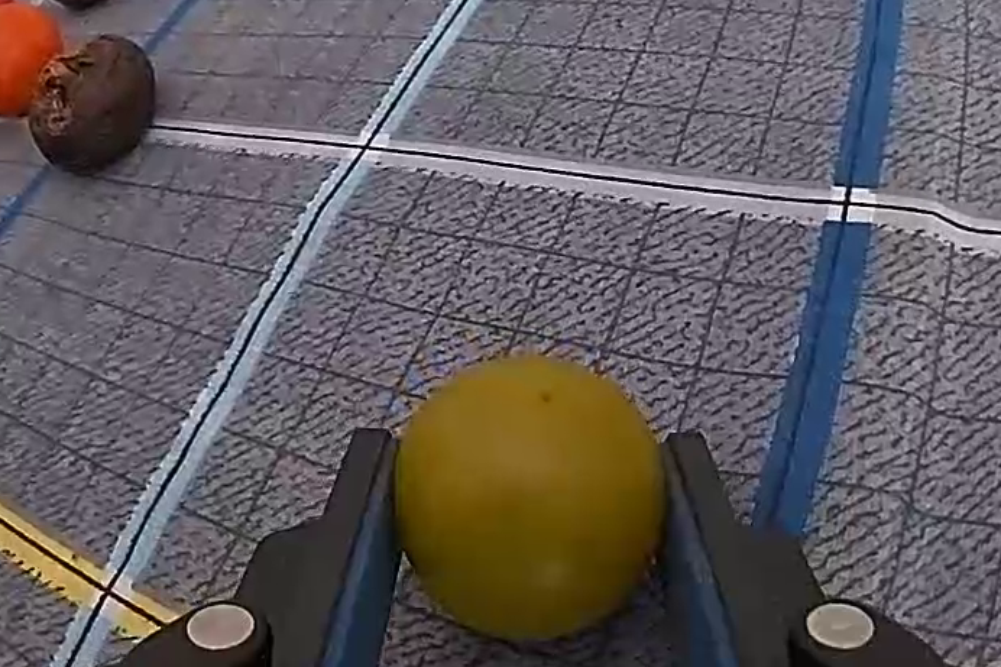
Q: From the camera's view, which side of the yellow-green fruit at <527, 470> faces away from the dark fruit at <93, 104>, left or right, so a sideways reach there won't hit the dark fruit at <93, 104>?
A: right
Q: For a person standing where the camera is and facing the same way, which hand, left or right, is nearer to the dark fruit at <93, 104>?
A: left
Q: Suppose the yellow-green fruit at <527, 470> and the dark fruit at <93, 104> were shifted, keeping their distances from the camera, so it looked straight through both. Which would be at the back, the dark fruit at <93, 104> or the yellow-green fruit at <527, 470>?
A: the dark fruit
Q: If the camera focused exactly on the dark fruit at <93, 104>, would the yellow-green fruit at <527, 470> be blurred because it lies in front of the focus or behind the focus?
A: in front of the focus
